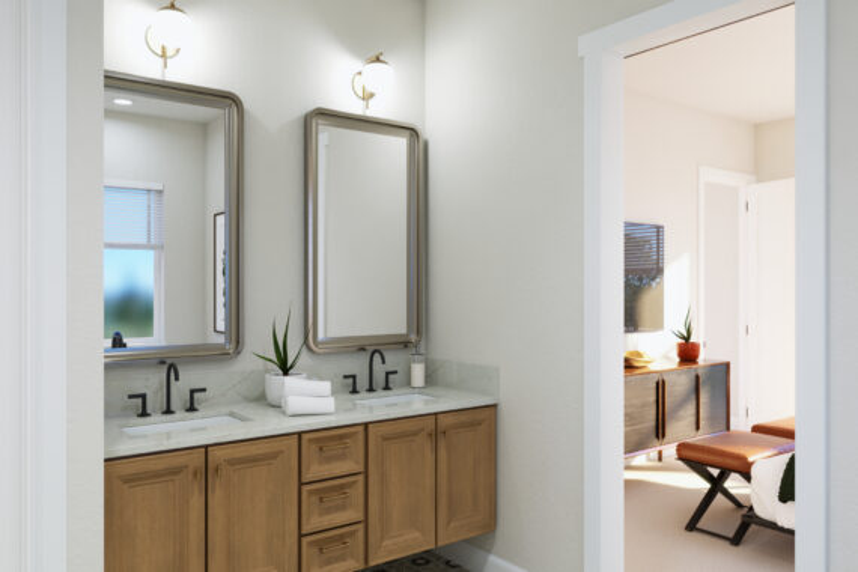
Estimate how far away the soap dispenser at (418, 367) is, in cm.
320.3
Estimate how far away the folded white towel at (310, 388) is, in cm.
257.4
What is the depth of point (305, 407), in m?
2.48
